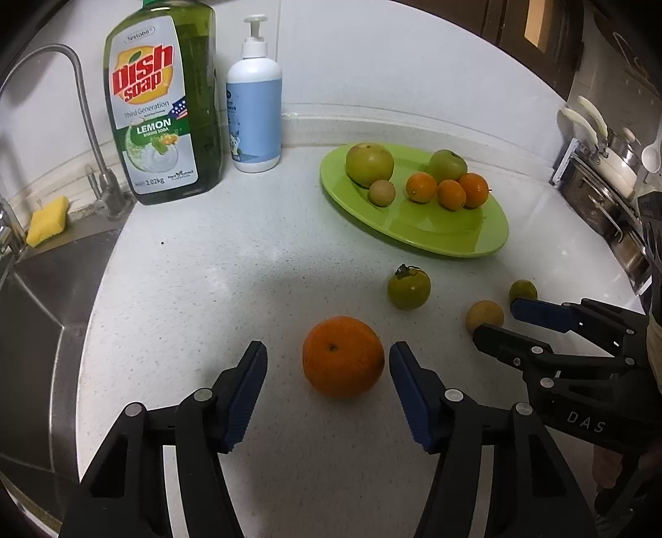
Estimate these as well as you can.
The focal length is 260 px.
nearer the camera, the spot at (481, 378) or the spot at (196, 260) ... The spot at (481, 378)
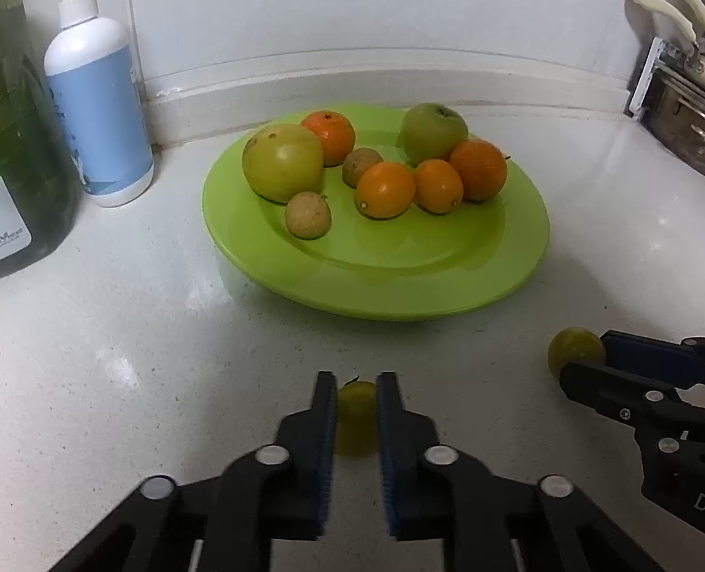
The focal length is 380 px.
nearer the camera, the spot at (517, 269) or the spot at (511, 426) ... The spot at (511, 426)
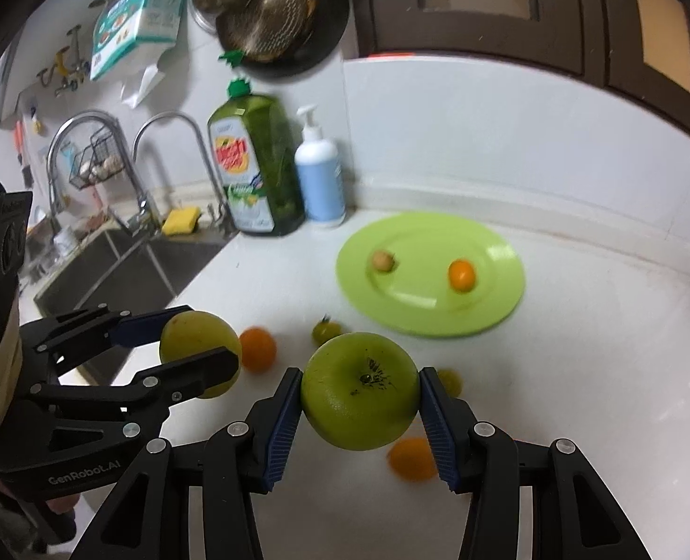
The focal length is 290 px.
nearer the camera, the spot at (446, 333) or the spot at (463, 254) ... The spot at (446, 333)
